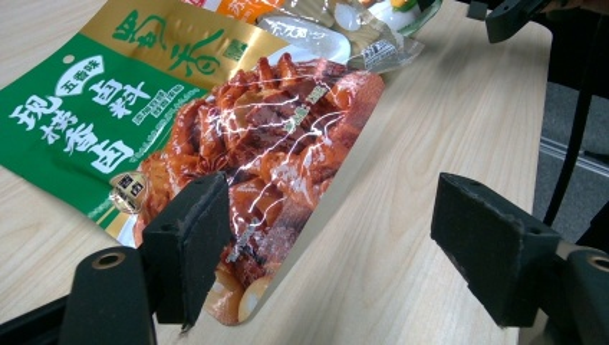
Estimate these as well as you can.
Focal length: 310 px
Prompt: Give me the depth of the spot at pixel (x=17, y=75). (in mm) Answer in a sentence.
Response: The spot at pixel (x=17, y=75) has a depth from the camera of 245mm.

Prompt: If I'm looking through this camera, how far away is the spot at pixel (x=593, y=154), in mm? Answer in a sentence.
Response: The camera sees the spot at pixel (x=593, y=154) at a depth of 1140mm.

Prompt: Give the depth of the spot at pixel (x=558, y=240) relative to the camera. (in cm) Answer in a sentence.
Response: The z-distance from the camera to the spot at pixel (x=558, y=240) is 6.5cm.

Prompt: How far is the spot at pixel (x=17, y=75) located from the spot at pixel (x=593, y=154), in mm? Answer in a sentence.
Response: The distance of the spot at pixel (x=17, y=75) from the spot at pixel (x=593, y=154) is about 1572mm.

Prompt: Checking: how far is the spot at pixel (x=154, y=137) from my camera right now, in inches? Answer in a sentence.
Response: The spot at pixel (x=154, y=137) lies at roughly 7.3in from the camera.

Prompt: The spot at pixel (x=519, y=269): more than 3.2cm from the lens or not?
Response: Yes

